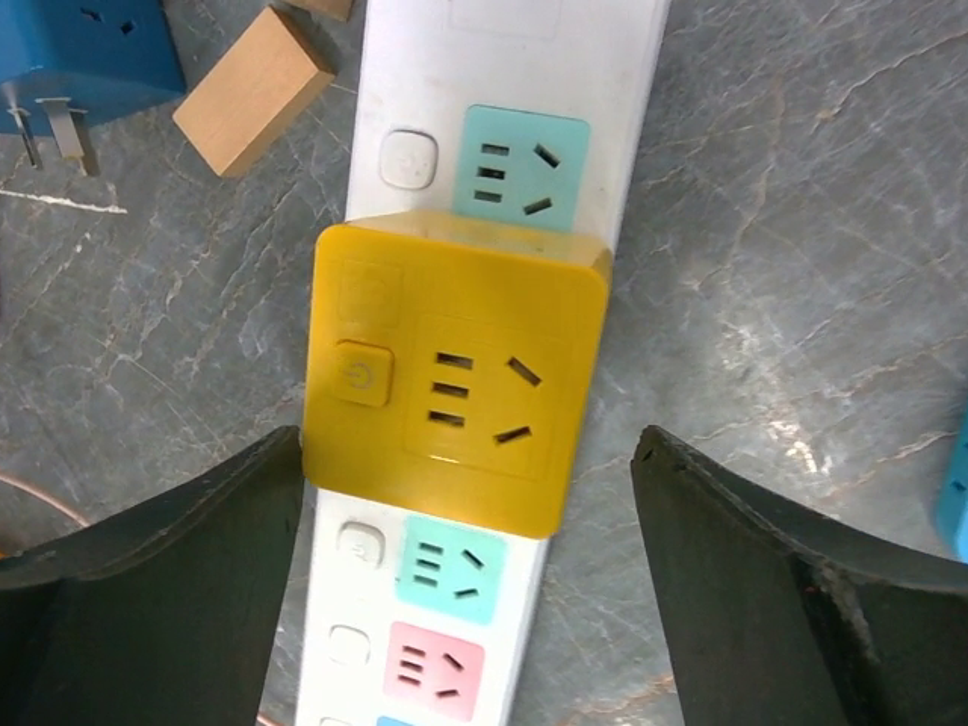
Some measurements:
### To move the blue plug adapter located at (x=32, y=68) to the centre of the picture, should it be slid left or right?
Right

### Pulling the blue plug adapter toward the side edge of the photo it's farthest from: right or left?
Right

